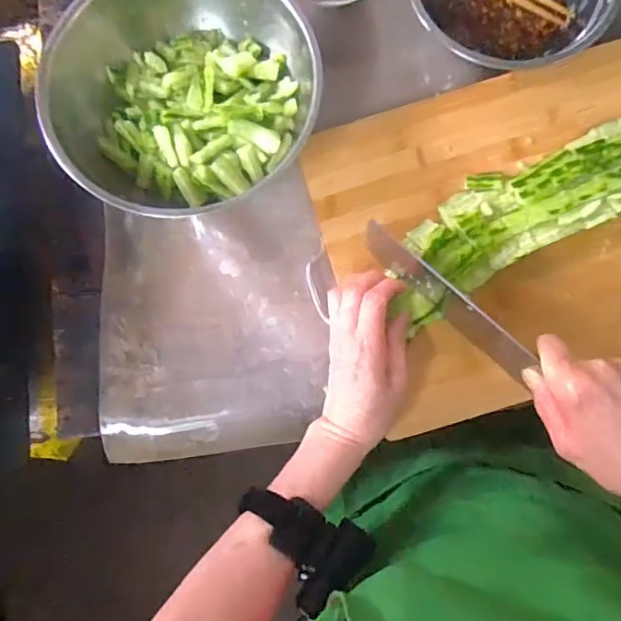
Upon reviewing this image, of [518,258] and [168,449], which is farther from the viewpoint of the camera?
[168,449]

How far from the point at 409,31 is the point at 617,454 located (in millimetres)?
395

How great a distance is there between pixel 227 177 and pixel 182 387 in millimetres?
190

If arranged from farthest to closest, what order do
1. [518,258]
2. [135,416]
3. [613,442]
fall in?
[135,416]
[518,258]
[613,442]

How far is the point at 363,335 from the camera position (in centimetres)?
38.3

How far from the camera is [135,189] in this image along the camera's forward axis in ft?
1.523

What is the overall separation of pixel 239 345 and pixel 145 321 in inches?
3.47

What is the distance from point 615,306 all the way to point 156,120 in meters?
0.424

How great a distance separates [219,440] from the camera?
0.464 m

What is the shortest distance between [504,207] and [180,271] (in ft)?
0.951

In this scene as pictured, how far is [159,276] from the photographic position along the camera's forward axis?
474 millimetres

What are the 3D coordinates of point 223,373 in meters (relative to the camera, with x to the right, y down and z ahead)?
(-0.078, 0.056, 0.467)

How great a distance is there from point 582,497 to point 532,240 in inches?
7.94

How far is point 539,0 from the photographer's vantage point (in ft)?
1.496

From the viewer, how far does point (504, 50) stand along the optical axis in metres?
0.470

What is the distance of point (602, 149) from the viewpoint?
42.1 centimetres

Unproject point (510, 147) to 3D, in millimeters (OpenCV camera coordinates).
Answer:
(177, -144, 445)

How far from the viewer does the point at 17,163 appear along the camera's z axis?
59.7 centimetres

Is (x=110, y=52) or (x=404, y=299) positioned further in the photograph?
(x=110, y=52)

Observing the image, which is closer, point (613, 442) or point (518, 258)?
point (613, 442)

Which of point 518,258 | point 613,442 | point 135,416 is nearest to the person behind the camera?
point 613,442

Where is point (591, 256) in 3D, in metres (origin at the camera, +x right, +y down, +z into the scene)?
(0.243, -0.047, 0.435)

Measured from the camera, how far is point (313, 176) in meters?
0.455
